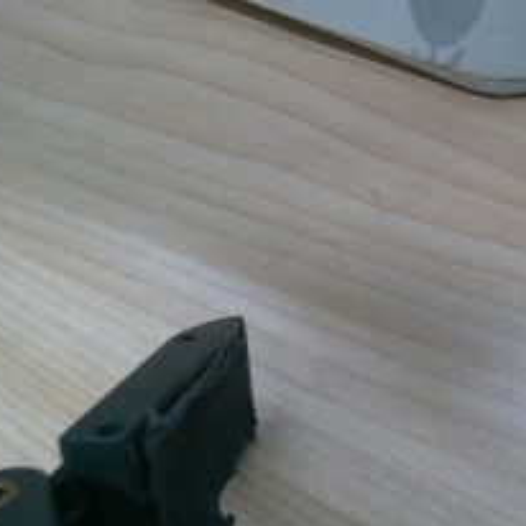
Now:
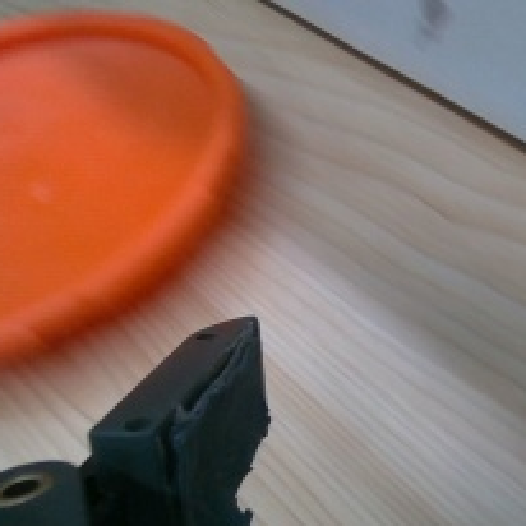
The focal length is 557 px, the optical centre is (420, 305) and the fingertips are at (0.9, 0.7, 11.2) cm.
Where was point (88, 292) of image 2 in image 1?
out of view
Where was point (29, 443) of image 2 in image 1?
out of view
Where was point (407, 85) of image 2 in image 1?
out of view
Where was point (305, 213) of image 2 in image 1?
out of view
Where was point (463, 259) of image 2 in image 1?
[93, 96]
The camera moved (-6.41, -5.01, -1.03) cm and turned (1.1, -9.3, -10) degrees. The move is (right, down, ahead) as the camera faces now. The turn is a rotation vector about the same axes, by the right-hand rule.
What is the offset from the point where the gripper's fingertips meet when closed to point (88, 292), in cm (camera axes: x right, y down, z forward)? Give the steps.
Match in image 1: out of view, so can't triangulate
Estimated depth ≈ 14.3 cm
Right of the camera = (x - centre x) × depth / focal length = (88 - 420) × 14.3 / 557 = -8.5 cm
Down from the camera = (y - centre y) × depth / focal length = (292 - 305) × 14.3 / 557 = -0.3 cm
Offset = (right, down, depth) - fingertips = (-8.5, -0.3, 14.3) - (0.9, 0.7, 11.2) = (-9.4, -1.0, 3.1) cm
Between the fingers? no
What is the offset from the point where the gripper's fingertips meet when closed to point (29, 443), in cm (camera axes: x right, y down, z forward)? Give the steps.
Match in image 1: out of view, so can't triangulate
Estimated depth ≈ 14.5 cm
Right of the camera = (x - centre x) × depth / focal length = (29 - 420) × 14.5 / 557 = -10.2 cm
Down from the camera = (y - centre y) × depth / focal length = (443 - 305) × 14.5 / 557 = 3.6 cm
Offset = (right, down, depth) - fingertips = (-10.2, 3.6, 14.5) - (0.9, 0.7, 11.2) = (-11.1, 2.9, 3.3) cm
Between the fingers? no
